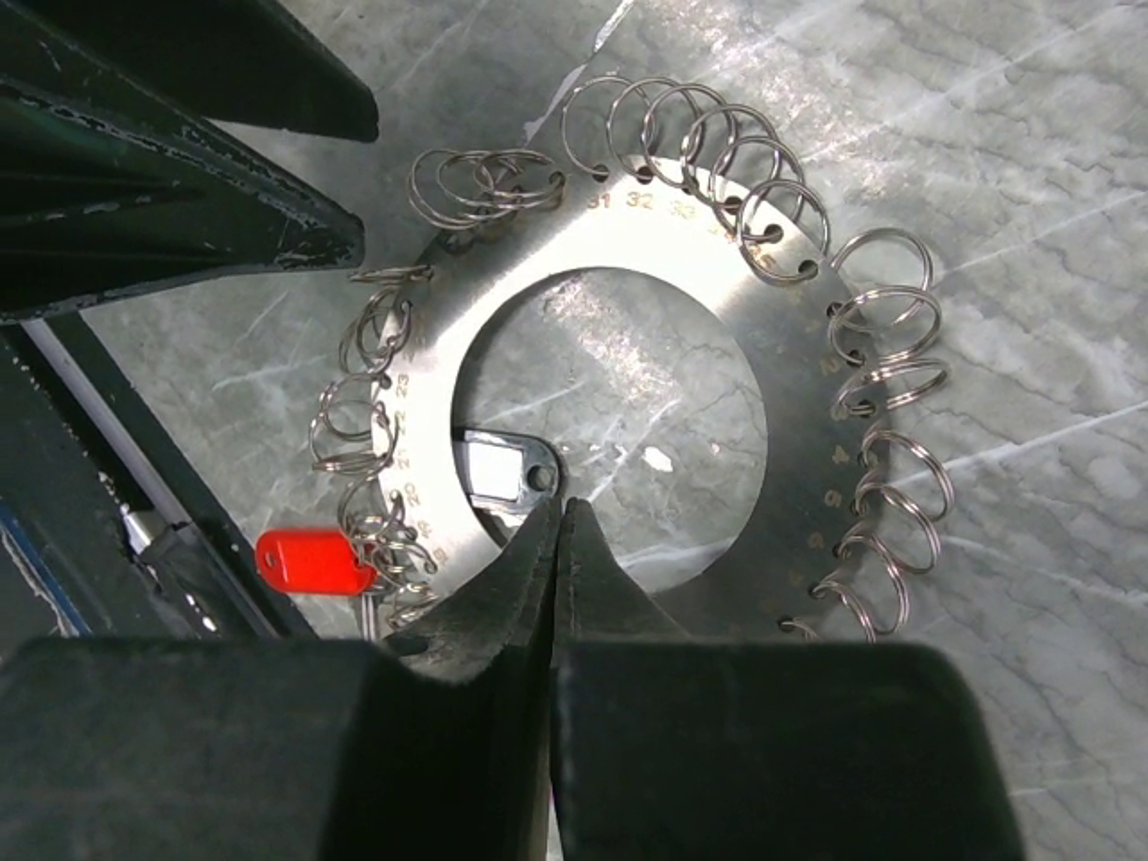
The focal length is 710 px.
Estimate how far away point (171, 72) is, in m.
0.155
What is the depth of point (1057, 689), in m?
0.153
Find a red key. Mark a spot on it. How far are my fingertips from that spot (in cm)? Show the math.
Where the fingertips would meet: at (562, 515), depth ~ 14.9 cm
Red key: at (314, 560), depth ~ 21.8 cm
Forward = object depth - fingertip depth = 21.8 - 14.9 = 6.9 cm
Right of the fingertips ~ -7.9 cm
Down from the fingertips ~ 2.3 cm
Distance = sqrt(forward**2 + right**2 + down**2) = sqrt(6.9**2 + (-7.9)**2 + 2.3**2) = 10.7 cm
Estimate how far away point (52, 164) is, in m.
0.119
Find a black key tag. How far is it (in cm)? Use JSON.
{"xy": [503, 472], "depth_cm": 19.7}
